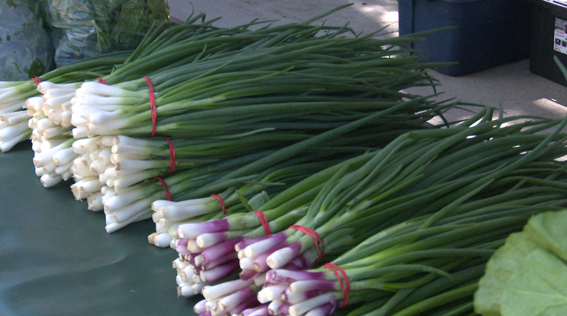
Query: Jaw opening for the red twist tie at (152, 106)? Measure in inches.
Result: 0.3 inches.
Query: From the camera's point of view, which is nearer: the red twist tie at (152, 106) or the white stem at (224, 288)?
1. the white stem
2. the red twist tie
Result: 1. the white stem
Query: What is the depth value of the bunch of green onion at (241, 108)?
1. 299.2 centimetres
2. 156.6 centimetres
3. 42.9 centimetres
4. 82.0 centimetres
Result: 4. 82.0 centimetres
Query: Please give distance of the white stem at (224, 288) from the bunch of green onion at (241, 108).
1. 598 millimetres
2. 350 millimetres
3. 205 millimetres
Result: 3. 205 millimetres
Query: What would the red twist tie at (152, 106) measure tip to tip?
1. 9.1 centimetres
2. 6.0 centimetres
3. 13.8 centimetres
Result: 2. 6.0 centimetres
